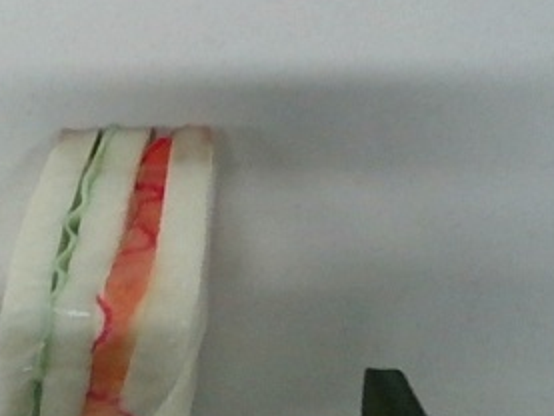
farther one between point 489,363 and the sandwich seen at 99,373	point 489,363
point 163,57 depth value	0.221 meters
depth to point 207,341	0.250 meters
